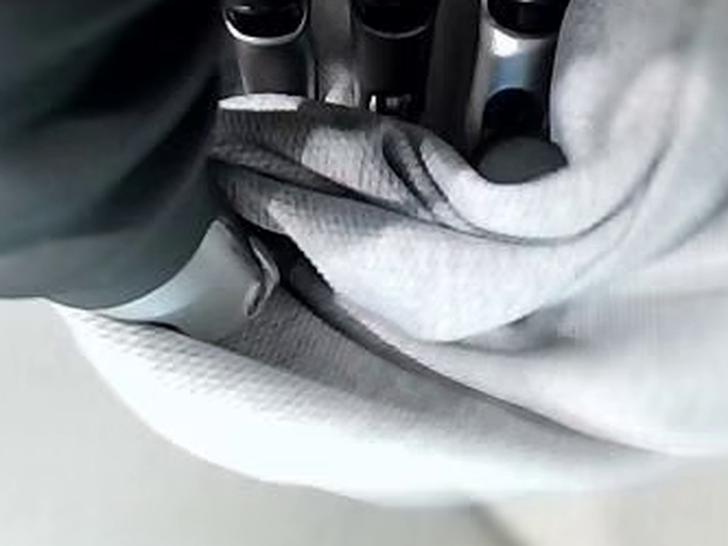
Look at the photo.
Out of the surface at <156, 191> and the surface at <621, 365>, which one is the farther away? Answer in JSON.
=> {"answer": "surface at <621, 365>"}
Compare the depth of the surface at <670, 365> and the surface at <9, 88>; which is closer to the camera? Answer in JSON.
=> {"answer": "surface at <9, 88>"}
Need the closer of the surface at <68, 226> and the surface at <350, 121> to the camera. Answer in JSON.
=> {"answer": "surface at <68, 226>"}
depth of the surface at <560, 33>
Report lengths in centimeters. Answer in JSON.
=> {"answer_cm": 8.6}
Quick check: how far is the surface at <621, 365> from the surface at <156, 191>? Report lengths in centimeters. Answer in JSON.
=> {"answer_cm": 7.2}
